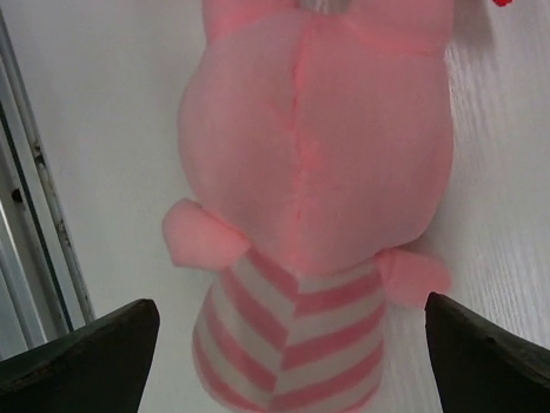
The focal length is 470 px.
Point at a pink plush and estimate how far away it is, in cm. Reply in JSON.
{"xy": [316, 125], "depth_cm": 15.6}
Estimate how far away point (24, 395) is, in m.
0.079
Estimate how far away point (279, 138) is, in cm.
15.9
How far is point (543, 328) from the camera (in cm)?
22.4
